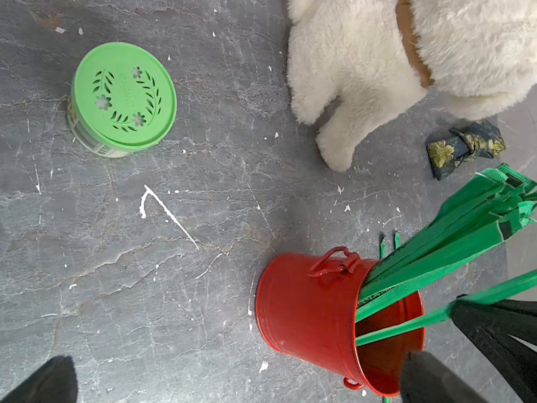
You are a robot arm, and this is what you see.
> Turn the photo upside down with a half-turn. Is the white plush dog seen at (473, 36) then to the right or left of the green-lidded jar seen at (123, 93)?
left
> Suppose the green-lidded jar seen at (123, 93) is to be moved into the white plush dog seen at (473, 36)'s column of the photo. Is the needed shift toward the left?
no
